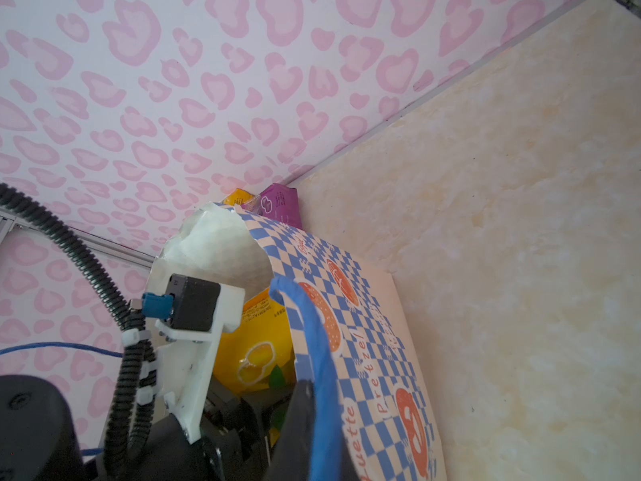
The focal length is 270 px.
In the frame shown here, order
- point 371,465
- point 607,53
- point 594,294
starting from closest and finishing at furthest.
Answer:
1. point 371,465
2. point 594,294
3. point 607,53

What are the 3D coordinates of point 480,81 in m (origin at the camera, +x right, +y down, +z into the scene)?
(0.257, -0.239, 0.443)

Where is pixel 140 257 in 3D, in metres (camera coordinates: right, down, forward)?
(-0.599, 0.053, 0.868)

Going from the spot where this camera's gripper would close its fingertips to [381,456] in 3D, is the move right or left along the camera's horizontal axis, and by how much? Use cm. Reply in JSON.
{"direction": "right", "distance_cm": 3.7}

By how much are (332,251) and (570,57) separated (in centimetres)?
42.5

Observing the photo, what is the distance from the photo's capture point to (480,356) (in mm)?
314

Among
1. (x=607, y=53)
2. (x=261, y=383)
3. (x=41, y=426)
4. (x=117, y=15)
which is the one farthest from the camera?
(x=117, y=15)

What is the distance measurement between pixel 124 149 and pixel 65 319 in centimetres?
48.0

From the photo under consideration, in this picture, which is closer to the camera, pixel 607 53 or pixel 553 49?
pixel 607 53

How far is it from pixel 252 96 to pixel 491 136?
1.316ft

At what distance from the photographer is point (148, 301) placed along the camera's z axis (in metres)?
0.154

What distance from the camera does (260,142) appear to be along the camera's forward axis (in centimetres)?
57.8

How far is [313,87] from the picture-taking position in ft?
1.621

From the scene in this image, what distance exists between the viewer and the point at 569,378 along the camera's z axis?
0.881 ft

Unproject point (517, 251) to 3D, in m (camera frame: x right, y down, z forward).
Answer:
(0.235, 0.012, 0.331)

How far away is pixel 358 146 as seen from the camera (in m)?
0.552

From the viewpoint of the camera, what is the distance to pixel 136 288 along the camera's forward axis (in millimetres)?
850

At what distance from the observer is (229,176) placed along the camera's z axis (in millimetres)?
643

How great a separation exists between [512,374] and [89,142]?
2.613ft

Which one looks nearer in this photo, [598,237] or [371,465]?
[371,465]

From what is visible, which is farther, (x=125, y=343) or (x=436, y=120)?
(x=436, y=120)

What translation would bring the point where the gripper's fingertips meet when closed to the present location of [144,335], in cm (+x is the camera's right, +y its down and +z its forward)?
(-9.8, 0.1, 5.8)

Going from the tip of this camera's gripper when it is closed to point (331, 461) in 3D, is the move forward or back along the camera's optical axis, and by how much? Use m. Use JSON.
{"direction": "back", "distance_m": 0.033}

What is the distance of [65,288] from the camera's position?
27.80 inches

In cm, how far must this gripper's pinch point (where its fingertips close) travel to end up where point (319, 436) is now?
2.7

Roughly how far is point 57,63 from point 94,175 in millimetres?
243

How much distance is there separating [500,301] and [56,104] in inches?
30.31
